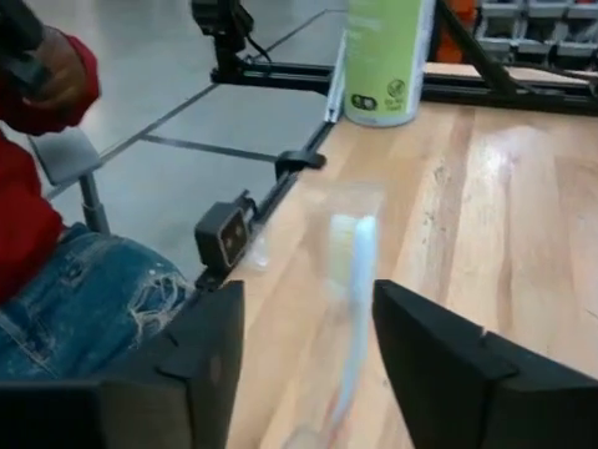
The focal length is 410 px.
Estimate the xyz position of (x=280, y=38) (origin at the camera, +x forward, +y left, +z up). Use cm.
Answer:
(373.8, 17.5, 173.4)

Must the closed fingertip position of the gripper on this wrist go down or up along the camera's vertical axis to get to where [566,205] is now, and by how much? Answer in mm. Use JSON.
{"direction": "up", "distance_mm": 39}

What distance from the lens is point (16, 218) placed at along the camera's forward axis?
542 millimetres

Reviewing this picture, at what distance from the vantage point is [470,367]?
0.207 ft

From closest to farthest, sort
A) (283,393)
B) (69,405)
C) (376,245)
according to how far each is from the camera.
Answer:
1. (69,405)
2. (283,393)
3. (376,245)

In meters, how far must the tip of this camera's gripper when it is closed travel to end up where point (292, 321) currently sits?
0.220

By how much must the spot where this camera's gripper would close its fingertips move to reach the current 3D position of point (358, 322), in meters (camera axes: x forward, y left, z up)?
(0.210, -0.043, -0.058)

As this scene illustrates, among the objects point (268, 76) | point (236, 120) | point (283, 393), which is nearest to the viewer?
point (283, 393)

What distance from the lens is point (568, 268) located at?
0.357 meters

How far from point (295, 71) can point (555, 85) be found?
401 millimetres

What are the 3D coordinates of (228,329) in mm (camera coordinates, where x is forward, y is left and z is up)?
(81, 15, -22)

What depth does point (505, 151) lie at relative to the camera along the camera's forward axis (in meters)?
0.509

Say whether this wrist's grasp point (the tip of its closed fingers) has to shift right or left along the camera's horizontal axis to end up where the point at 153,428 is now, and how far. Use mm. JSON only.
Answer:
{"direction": "left", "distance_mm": 19}

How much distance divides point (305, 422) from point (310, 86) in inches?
22.48

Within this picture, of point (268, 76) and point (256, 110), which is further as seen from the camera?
point (256, 110)

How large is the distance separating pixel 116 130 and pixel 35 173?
82.23 inches

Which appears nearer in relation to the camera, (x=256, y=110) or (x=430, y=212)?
(x=430, y=212)

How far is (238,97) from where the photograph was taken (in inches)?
109.31

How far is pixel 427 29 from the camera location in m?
0.515

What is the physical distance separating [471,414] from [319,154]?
1.515 feet

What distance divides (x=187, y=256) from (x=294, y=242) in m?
1.271

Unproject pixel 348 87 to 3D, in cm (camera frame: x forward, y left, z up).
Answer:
(57.1, -6.8, 19.1)

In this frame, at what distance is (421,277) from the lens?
354 millimetres

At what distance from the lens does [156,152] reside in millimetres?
2226

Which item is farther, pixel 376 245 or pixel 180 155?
pixel 180 155

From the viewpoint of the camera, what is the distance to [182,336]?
0.231 feet

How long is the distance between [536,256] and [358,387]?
0.688ft
